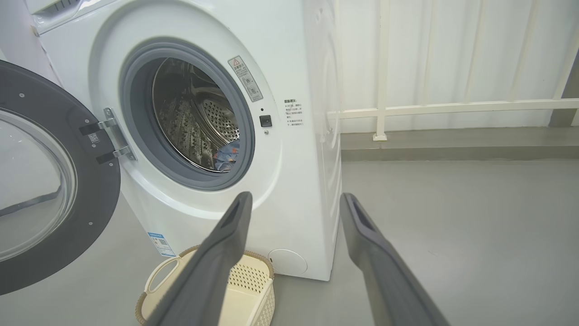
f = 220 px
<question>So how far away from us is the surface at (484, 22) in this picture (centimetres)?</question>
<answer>94.1 cm</answer>
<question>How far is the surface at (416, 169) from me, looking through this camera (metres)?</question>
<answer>1.061 m</answer>
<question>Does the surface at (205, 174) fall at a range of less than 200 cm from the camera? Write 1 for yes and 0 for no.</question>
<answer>1</answer>
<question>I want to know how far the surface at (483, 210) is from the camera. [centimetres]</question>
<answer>76.2 cm</answer>
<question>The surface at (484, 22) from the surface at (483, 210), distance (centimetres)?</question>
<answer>85.8 cm</answer>
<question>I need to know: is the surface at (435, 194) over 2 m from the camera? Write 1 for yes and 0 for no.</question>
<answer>0</answer>
